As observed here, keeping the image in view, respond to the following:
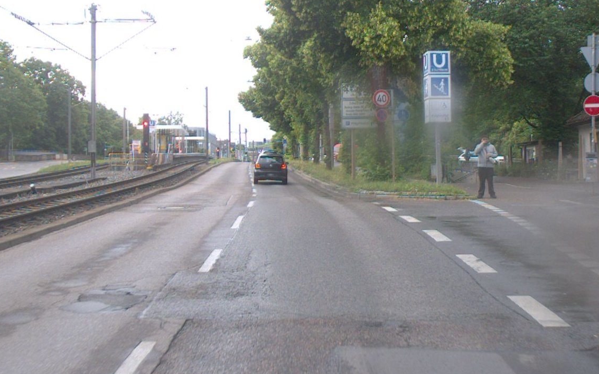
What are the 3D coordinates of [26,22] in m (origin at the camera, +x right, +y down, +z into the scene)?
(-12.54, -7.20, 39.53)

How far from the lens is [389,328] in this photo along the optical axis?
23.9ft

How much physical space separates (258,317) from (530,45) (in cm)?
3847

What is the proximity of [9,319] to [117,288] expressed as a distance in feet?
6.08

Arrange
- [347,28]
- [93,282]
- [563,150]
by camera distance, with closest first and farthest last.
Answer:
[93,282], [347,28], [563,150]

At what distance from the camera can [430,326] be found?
24.3 feet

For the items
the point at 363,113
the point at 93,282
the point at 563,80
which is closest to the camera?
the point at 93,282

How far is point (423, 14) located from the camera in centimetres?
3015

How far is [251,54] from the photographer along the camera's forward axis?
175 feet

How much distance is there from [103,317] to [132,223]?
9176 mm

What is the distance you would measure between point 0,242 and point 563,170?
37.7 metres

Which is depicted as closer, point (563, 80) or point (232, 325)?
point (232, 325)

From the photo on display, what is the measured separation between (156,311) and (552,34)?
129 ft

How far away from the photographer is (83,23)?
40.3 m

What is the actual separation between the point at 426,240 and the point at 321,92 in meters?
40.8

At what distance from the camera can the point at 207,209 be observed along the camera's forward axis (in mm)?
20671

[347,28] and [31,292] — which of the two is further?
[347,28]

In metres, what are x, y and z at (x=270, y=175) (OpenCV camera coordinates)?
(-1.39, -0.55, 40.77)

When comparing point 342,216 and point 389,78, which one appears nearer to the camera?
point 342,216

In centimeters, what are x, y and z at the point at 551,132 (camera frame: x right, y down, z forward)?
(1499, -305, 5016)

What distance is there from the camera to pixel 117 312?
8.04 metres

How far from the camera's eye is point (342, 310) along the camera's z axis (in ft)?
26.3

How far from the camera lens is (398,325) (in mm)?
7402
